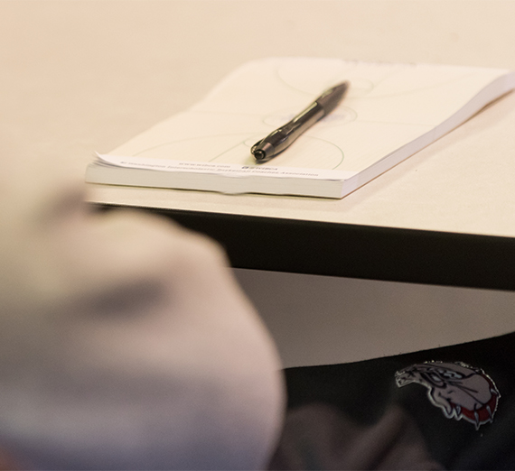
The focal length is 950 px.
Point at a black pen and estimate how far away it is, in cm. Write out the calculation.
Position in the image: (298, 124)
Edges: (255, 158), (348, 85)
Size in the image = sqrt((348 - 255)^2 + (158 - 85)^2) = 118 px
True size: about 6.3 cm
Depth = focal length * true size / size in the image = 950 * 6.3 / 118 = 50.7 cm
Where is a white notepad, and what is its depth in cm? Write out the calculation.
Position in the image: (324, 148)
Edges: (86, 173), (512, 87)
Size in the image = sqrt((512 - 86)^2 + (173 - 87)^2) = 435 px
True size: about 24.1 cm
Depth = focal length * true size / size in the image = 950 * 24.1 / 435 = 52.6 cm
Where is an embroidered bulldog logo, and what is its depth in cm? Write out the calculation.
Position in the image: (455, 390)
Edges: (404, 368), (496, 407)
Size in the image = sqrt((496 - 404)^2 + (407 - 368)^2) = 100 px
True size: about 4.9 cm
Depth = focal length * true size / size in the image = 950 * 4.9 / 100 = 46.5 cm
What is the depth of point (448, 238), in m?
0.401
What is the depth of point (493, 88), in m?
0.587
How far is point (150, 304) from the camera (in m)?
0.318
